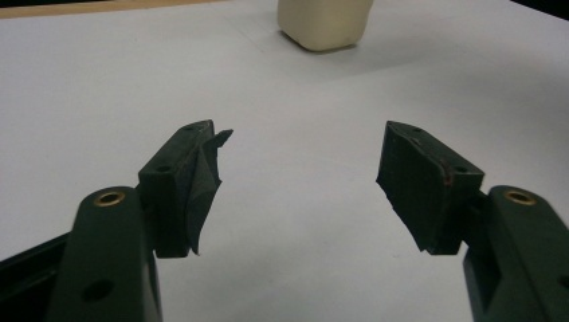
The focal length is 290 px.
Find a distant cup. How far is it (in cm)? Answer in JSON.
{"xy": [325, 23], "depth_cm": 28.5}
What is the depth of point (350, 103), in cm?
25.4
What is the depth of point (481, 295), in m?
0.07
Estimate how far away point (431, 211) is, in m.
0.08
